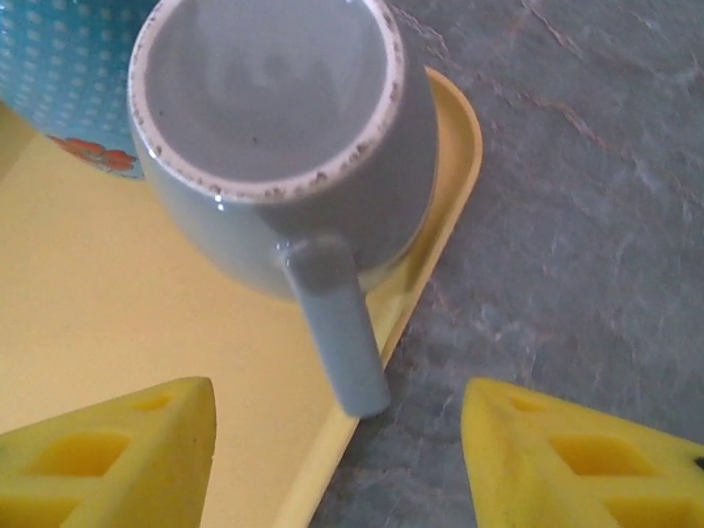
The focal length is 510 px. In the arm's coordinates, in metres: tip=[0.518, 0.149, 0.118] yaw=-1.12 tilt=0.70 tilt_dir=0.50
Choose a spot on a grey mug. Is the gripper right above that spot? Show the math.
Grey mug: at (268, 70)
Going straight down, the gripper lands at: (345, 386)
Offset right in the picture ~ -0.013 m
Offset up in the picture ~ 0.060 m
Picture right, in the arm's axes = (cos(yaw), sin(yaw)) = (cos(-1.12), sin(-1.12)) = (0.436, -0.900)
Picture up, in the arm's axes = (-sin(yaw), cos(yaw)) = (0.900, 0.436)
Move = offset right * picture right + offset up * picture up = -0.013 * (0.436, -0.900) + 0.060 * (0.900, 0.436) = (0.048, 0.038) m
Goal = tip + move = (0.518, 0.149) + (0.048, 0.038) = (0.566, 0.187) m
Distance to move = sqrt(0.048**2 + 0.038**2) = 0.061 m
Lined up (within 0.02 m)? 0.061 >= 0.02, so no
